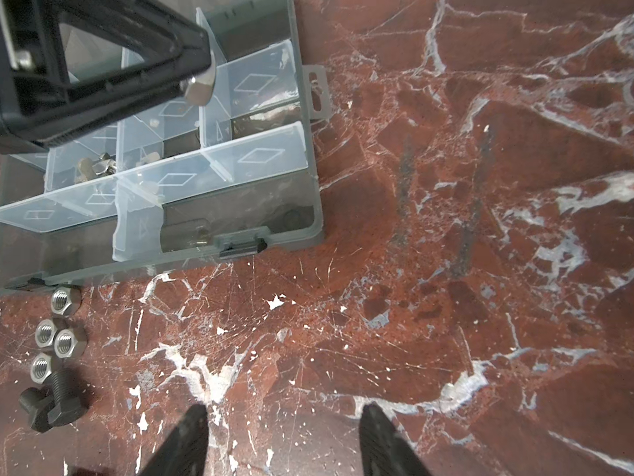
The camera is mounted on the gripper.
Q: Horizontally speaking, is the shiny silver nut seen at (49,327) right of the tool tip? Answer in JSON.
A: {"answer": false}
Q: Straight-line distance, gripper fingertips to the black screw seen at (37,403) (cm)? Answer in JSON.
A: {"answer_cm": 27.0}
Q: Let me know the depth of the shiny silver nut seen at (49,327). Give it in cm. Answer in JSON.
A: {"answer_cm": 28.5}
